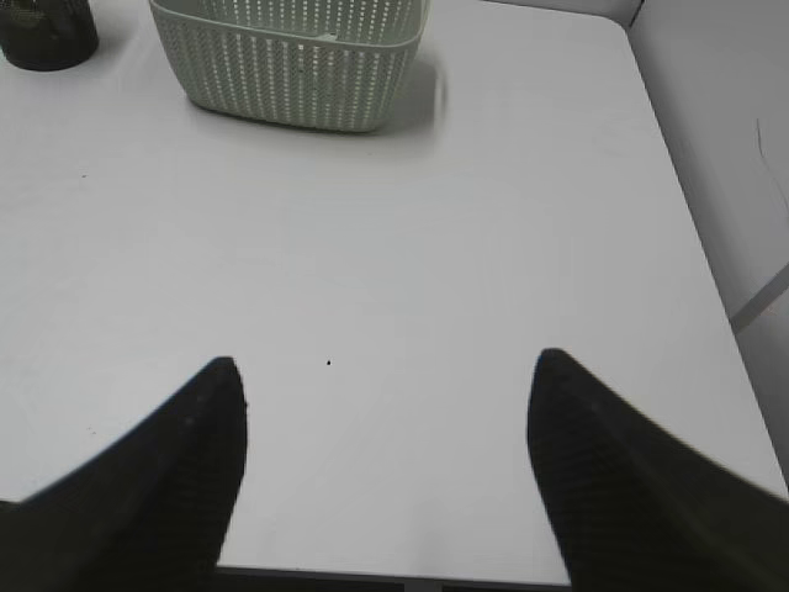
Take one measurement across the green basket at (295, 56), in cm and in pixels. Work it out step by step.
Real span ≈ 18.1 cm
Edges: (171, 66), (411, 66)
Apparent span = 411 - 171 = 240 px
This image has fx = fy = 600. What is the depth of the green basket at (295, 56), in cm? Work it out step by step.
Depth = focal length · real span / apparent span = 600 · 18.1 / 240 = 45.2 cm
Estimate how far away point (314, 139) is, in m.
0.49
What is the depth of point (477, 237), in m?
0.44
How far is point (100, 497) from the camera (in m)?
0.07
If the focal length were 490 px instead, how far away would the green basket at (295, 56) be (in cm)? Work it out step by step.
Depth = focal length · real span / apparent span = 490 · 18.1 / 240 = 37.0 cm
